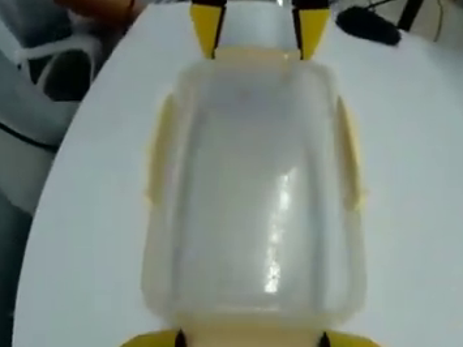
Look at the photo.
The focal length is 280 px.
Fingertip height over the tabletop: 5.3 cm.
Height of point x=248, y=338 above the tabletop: 6.7 cm.
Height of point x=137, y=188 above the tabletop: 0.0 cm.
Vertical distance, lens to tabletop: 19.2 cm.
